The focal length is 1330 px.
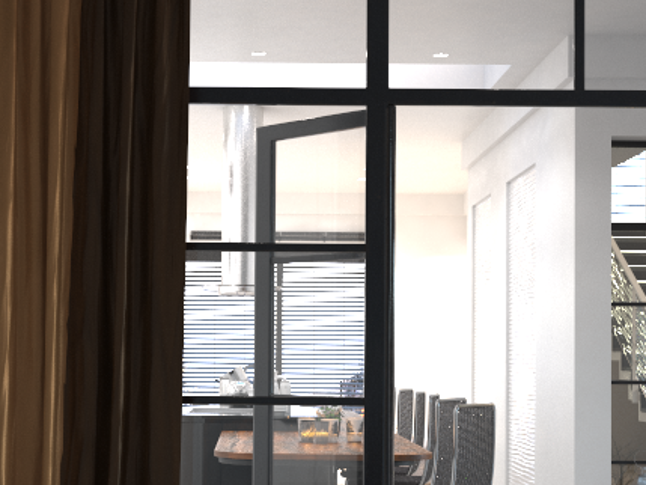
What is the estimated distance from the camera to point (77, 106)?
4.20 m

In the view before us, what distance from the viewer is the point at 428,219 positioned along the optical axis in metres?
17.2

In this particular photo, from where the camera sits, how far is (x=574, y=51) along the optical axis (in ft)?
15.1

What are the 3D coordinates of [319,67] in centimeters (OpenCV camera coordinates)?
(-1, -59, 454)

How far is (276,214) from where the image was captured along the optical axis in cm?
449

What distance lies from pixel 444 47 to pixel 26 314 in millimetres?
1658

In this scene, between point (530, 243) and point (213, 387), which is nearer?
point (213, 387)

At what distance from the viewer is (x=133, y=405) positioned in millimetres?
4083

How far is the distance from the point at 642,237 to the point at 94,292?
5647mm

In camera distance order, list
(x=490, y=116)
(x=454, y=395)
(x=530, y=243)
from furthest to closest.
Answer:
(x=454, y=395) → (x=490, y=116) → (x=530, y=243)

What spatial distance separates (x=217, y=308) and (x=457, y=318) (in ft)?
42.1

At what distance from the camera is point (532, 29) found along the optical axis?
459cm

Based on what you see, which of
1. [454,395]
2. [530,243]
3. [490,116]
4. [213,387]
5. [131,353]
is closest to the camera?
[131,353]

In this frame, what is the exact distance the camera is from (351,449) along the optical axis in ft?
14.6

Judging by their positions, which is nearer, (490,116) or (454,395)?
(490,116)

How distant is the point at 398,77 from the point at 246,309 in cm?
93

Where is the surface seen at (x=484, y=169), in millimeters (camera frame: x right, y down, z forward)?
(1447, -653, 12217)

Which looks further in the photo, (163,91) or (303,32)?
(303,32)

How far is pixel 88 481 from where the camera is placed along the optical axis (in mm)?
4047

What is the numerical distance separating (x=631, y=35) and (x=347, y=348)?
1.42 metres

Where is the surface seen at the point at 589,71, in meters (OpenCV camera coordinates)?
(0.89, -0.57, 4.59)

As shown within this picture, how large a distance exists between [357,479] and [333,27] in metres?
1.52

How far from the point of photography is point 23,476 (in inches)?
160
